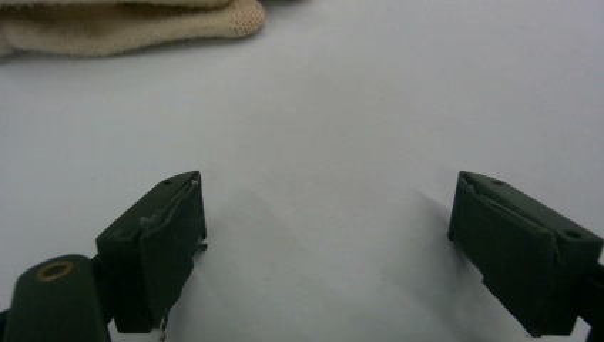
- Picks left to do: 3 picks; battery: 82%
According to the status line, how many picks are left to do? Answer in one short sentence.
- There are 3 picks left to do.
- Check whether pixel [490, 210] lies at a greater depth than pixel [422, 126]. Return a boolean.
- False
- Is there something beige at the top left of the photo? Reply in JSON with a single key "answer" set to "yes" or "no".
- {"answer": "yes"}
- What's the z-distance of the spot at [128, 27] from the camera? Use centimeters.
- 14.2 centimetres
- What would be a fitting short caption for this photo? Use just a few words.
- Open gripper over a pale surface
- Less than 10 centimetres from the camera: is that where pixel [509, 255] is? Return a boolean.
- True
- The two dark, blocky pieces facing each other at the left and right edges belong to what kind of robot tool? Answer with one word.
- Gripper
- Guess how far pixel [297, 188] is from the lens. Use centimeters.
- 11.3 centimetres
